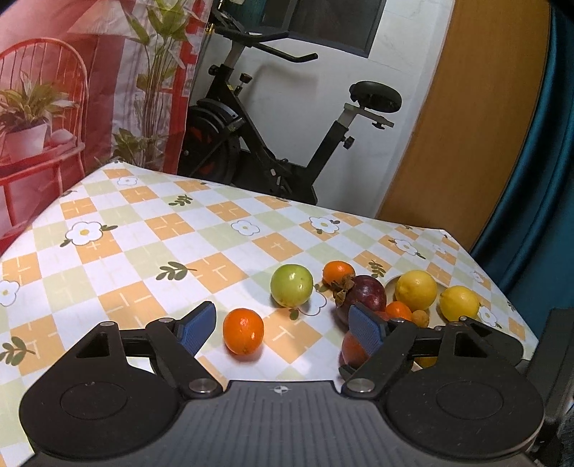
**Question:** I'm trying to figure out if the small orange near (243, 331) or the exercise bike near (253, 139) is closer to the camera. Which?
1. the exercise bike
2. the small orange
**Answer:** 2

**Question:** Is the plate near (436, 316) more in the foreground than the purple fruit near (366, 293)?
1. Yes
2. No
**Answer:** 2

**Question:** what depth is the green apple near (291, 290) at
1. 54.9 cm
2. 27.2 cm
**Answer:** 2

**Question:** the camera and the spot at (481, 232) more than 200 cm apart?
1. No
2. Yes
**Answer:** 1

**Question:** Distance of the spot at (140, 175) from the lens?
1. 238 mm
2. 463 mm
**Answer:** 2

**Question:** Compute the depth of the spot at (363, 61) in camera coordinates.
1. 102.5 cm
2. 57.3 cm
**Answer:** 1

